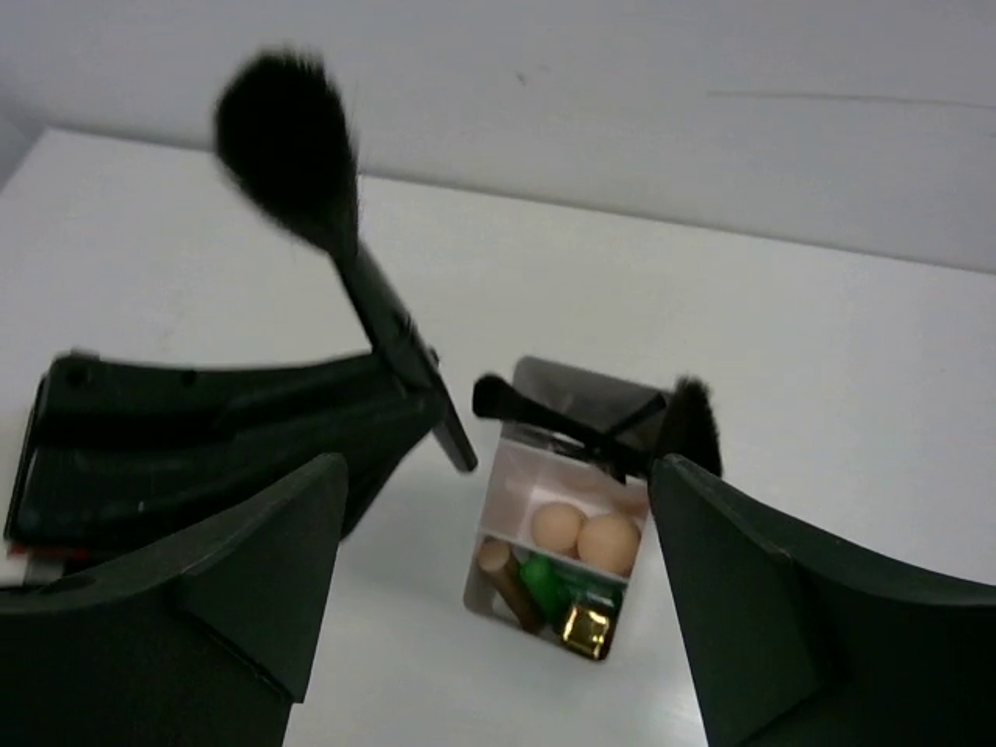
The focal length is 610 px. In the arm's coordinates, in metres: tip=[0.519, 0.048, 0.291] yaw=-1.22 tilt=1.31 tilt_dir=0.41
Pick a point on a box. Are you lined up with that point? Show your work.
Box: at (571, 606)
Going straight down, the gripper lands at: (589, 587)
Offset right in the picture ≈ -0.010 m
Offset up in the picture ≈ -0.011 m
Picture right, in the arm's axes = (cos(yaw), sin(yaw)) = (cos(-1.22), sin(-1.22)) = (0.344, -0.939)
Picture up, in the arm's axes = (-sin(yaw), cos(yaw)) = (0.939, 0.344)
Move = offset right · picture right + offset up · picture up = -0.010 · (0.344, -0.939) + (-0.011) · (0.939, 0.344) = (-0.014, 0.006) m
New position = tip + move = (0.519, 0.048) + (-0.014, 0.006) = (0.505, 0.054) m
Length of the move = √((-0.014)² + 0.006²) = 0.015 m
Lined up (within 0.02 m)? 0.015 < 0.02, so yes
